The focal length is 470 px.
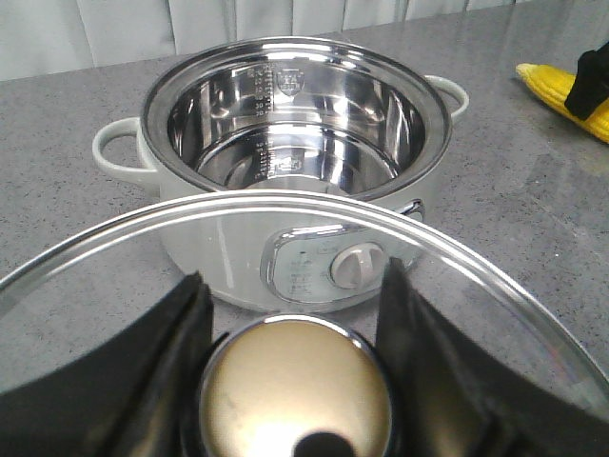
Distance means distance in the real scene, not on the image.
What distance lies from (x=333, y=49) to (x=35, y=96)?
1.341 ft

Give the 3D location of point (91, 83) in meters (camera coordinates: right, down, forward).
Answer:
(-0.289, -0.168, 0.637)

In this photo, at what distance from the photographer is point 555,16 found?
88.9 cm

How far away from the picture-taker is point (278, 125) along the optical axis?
0.475 m

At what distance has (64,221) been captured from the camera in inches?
17.65

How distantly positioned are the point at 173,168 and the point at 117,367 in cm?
24.0

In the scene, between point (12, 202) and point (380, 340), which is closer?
point (380, 340)

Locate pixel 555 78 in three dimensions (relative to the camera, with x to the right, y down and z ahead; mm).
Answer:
(327, -169, 615)

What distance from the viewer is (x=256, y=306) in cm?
34.5

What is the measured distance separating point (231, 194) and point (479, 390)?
0.427ft

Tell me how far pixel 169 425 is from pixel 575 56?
2.847 feet

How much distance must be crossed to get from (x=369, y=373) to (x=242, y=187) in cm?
38.0

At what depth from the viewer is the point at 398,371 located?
0.104m

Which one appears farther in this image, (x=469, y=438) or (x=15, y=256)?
(x=15, y=256)

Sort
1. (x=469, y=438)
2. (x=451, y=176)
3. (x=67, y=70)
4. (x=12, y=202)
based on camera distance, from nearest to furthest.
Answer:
(x=469, y=438), (x=12, y=202), (x=451, y=176), (x=67, y=70)

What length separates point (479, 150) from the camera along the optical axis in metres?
0.560

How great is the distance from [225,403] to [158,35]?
2.229 feet

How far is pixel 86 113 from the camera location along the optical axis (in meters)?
0.584

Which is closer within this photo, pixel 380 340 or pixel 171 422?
pixel 171 422

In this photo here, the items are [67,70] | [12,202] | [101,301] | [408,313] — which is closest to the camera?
[408,313]

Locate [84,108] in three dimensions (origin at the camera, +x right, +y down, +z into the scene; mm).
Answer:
(-278, -125, 592)

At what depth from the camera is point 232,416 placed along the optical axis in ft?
0.295

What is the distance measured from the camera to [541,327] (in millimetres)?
155
